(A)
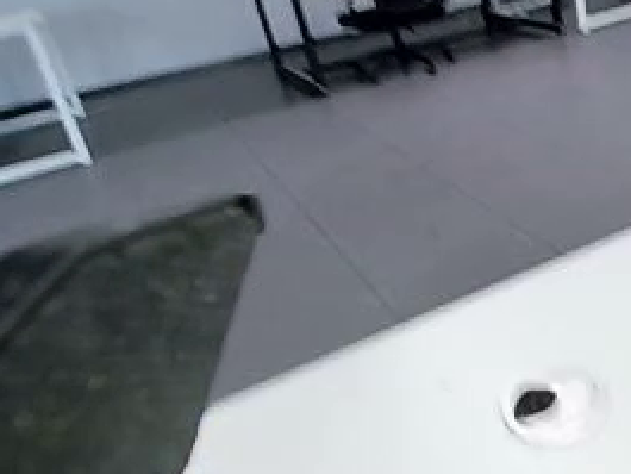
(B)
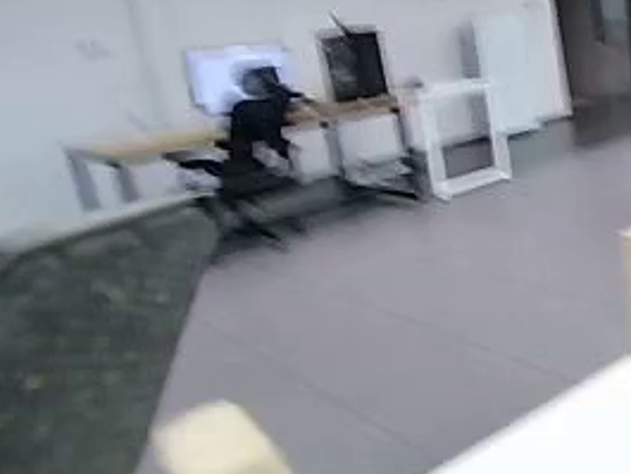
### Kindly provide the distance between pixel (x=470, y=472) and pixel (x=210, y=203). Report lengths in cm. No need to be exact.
45 cm

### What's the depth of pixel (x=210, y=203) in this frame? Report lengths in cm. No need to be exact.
10 cm

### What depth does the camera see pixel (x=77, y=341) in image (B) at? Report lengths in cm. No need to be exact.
7 cm

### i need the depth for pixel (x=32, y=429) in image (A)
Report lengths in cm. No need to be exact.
7 cm

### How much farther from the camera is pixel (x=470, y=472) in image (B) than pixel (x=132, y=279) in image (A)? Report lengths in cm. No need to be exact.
42 cm

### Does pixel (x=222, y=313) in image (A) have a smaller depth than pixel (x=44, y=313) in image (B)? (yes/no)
no

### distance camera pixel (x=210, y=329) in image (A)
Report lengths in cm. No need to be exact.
9 cm

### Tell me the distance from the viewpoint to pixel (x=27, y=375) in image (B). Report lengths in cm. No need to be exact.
7 cm

